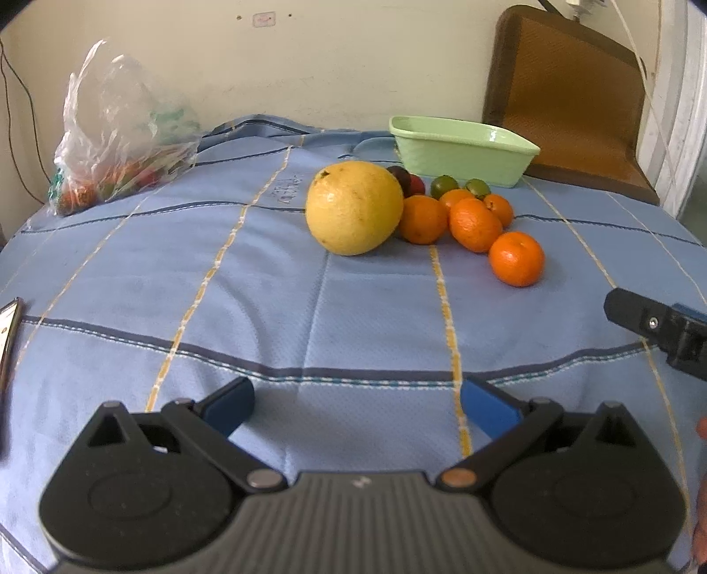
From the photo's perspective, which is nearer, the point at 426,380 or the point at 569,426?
the point at 569,426

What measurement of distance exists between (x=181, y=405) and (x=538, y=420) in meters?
0.10

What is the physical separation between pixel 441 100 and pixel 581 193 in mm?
255

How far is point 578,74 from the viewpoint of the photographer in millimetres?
356

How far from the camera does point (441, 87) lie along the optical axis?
0.42 m

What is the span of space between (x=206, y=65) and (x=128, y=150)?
0.597ft

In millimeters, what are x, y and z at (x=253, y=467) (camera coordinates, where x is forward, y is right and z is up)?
(62, -23, -36)

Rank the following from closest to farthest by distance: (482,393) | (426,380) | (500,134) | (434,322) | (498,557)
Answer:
1. (498,557)
2. (482,393)
3. (426,380)
4. (434,322)
5. (500,134)

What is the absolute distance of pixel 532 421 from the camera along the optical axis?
77 mm

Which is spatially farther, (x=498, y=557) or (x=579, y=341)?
(x=579, y=341)

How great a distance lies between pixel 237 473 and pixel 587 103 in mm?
662

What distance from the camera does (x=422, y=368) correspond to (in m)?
0.16

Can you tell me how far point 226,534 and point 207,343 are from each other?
141 millimetres

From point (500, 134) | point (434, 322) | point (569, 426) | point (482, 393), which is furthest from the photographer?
point (500, 134)

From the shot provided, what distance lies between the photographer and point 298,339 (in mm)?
170

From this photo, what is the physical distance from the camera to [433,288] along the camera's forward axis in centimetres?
20.0

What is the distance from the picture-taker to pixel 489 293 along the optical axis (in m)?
0.20

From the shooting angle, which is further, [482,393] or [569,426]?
[482,393]

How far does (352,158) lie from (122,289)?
29.7 centimetres

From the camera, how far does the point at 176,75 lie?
36.1 cm

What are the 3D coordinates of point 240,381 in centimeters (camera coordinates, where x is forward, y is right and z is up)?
(12.6, -5.0, -3.2)

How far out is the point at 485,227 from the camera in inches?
8.25

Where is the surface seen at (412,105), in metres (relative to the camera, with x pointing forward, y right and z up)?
(0.443, 0.079, 0.308)
